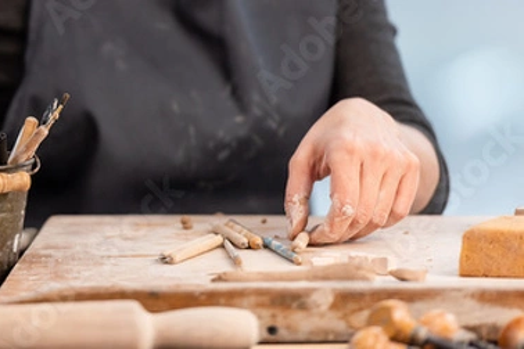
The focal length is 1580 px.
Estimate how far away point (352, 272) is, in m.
1.42
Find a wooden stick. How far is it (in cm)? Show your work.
Location: (304, 274)
Opposite edges: (212, 279), (376, 274)
Size in pixels = sqrt((376 - 212)^2 + (279 - 274)^2) = 164 px
Actual size: about 14.6 cm
Distance from the camera = focal length * actual size / size in pixels = 1580 * 14.6 / 164 = 140.7 cm
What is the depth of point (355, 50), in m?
2.10
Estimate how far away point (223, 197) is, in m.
2.07
